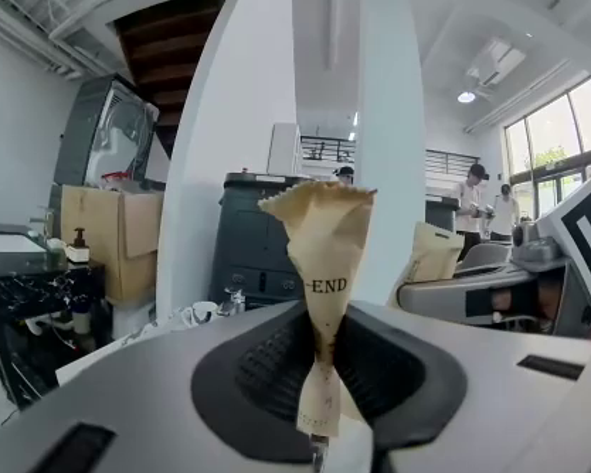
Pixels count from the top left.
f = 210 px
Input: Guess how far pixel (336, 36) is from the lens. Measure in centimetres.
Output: 355.8
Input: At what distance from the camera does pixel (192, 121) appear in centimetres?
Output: 90.8
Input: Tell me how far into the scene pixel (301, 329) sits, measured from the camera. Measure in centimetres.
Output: 9.8
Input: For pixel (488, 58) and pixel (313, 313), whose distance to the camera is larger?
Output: pixel (488, 58)
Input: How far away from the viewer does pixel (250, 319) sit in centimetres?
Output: 8.9
